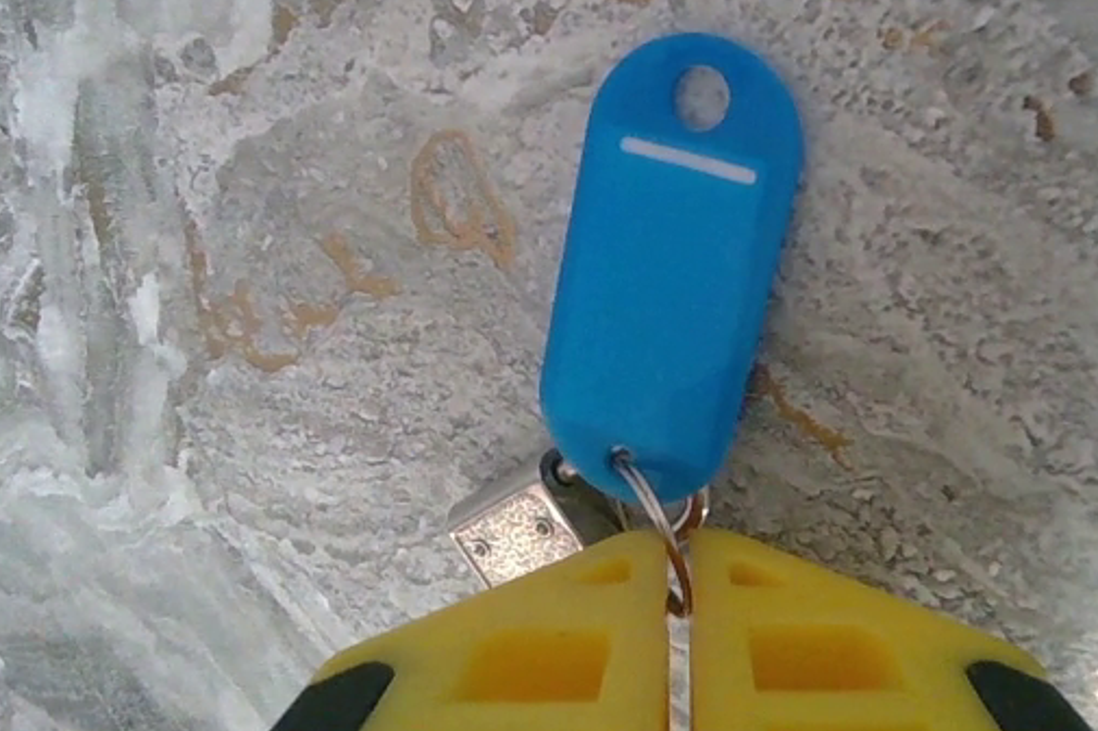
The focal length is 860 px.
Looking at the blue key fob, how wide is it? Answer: 2.1 centimetres.
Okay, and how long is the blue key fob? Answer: 4.8 centimetres.
